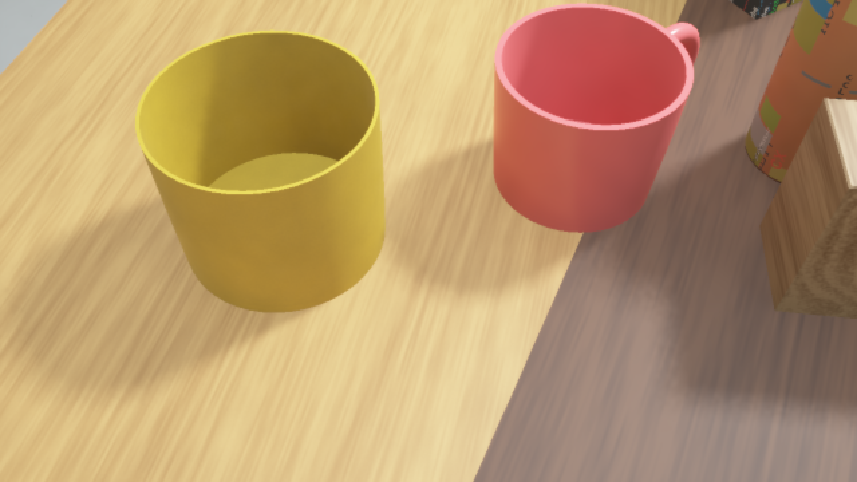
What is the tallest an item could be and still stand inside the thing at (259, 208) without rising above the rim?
7 centimetres.
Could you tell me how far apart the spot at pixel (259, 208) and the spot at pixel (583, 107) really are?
20 centimetres.
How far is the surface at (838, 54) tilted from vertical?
0°.
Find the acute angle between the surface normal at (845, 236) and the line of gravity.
90°.
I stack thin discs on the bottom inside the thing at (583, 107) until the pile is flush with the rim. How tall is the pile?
7 centimetres.
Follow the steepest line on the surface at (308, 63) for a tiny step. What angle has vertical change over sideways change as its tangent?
90°.
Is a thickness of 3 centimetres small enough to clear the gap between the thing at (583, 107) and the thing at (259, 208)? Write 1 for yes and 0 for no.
1
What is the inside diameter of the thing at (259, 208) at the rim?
10 centimetres.
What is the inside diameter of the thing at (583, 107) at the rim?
8 centimetres.
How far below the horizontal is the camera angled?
51°.
